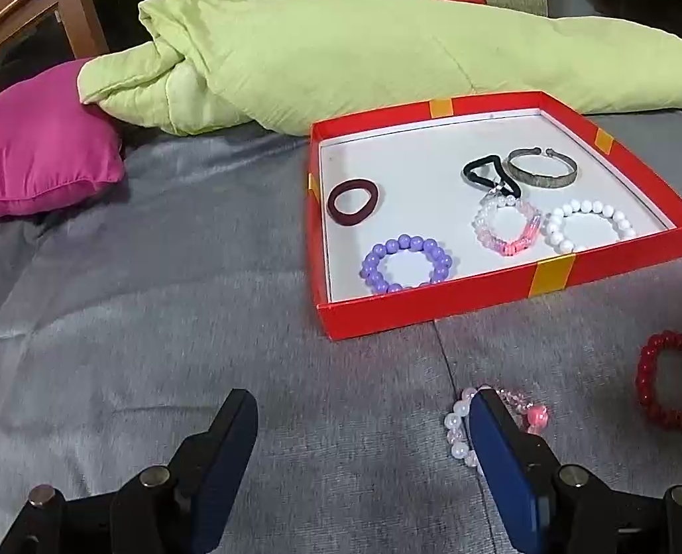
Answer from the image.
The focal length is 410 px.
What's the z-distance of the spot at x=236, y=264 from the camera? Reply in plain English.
308 millimetres, roughly.
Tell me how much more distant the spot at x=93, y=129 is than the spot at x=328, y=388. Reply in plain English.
That's about 216 millimetres.
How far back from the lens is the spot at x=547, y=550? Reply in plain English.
I'd say 58 millimetres.
